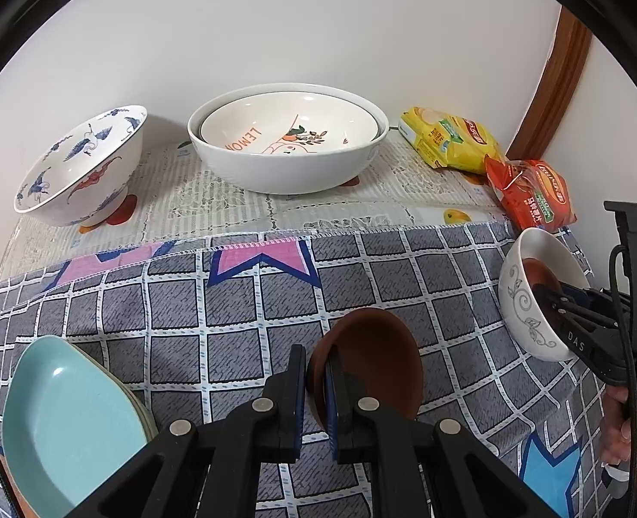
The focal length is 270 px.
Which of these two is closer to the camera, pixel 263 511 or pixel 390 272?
pixel 263 511

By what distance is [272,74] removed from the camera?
0.930 ft

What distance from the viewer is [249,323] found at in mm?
171

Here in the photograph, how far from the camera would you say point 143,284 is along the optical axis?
0.532 ft

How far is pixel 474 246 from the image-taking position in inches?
9.20

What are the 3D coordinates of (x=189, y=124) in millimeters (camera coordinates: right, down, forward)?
(-120, -130, 207)

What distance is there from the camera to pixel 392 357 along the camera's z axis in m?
0.132

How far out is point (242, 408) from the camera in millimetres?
70

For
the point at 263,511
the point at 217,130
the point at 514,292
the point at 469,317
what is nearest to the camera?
the point at 263,511

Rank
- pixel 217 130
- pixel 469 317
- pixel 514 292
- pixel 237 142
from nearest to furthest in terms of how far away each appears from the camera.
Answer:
1. pixel 514 292
2. pixel 469 317
3. pixel 217 130
4. pixel 237 142

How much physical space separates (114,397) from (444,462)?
15.8cm

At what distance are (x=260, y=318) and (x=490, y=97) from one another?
54.8 centimetres

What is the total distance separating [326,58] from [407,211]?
239mm

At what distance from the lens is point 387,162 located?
0.310 meters

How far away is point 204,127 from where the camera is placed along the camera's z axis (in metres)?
0.229

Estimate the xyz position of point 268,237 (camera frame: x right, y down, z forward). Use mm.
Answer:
(-39, -17, 205)

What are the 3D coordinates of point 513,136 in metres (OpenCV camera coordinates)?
(0.450, -0.300, 0.444)

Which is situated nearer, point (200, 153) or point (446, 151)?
point (200, 153)

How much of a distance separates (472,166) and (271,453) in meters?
0.381

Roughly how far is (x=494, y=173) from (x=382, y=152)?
0.487ft

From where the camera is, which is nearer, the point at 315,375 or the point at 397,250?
the point at 315,375

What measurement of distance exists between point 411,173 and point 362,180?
0.237 ft

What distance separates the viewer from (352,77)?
12.30 inches
